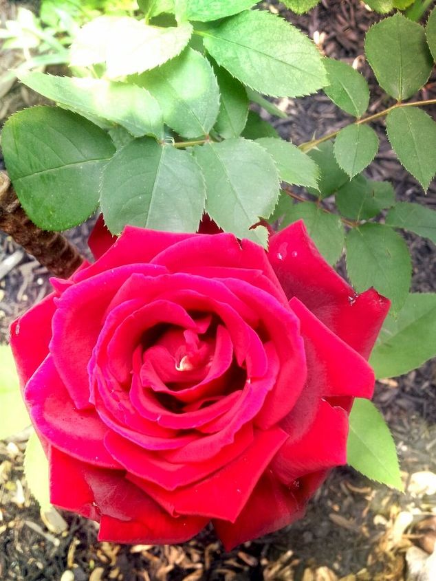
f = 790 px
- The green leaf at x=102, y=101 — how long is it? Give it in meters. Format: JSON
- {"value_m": 0.048}
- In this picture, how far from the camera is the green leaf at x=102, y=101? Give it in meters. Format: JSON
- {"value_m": 0.257}
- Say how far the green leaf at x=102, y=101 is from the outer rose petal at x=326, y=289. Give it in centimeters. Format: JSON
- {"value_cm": 9.4}
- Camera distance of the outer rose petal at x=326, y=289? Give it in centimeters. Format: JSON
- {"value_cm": 23.8}
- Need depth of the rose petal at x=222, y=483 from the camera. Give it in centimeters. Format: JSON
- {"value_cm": 21.4}
